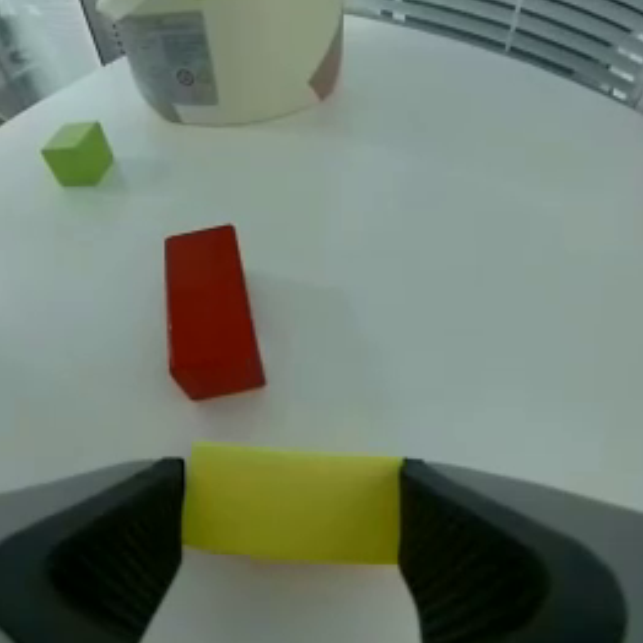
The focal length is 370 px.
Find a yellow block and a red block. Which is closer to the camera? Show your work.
Yellow block: at (293, 499), depth ~ 10.3 cm
Red block: at (209, 308), depth ~ 12.8 cm
Depths: 10.3 < 12.8
Closer: yellow block
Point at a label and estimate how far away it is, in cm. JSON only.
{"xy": [175, 62], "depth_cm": 21.3}
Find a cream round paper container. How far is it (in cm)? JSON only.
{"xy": [231, 20], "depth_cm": 19.1}
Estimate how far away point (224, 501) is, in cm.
10.3
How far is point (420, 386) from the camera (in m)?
0.136
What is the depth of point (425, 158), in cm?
22.0
